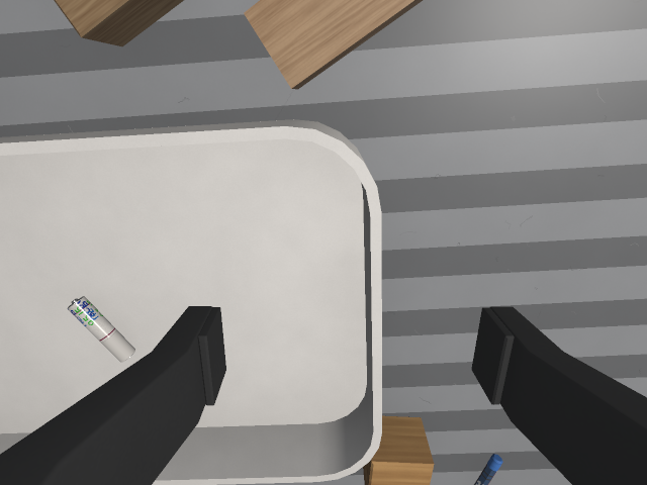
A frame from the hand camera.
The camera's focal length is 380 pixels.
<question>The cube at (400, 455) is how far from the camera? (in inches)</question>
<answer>~8.9 inches</answer>
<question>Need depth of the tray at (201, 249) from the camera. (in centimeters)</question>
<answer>~20.9 centimeters</answer>
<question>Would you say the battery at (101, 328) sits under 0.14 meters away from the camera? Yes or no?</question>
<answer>No</answer>
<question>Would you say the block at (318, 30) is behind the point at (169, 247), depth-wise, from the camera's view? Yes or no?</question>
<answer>No</answer>
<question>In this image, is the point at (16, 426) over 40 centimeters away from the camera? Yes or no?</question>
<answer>No</answer>
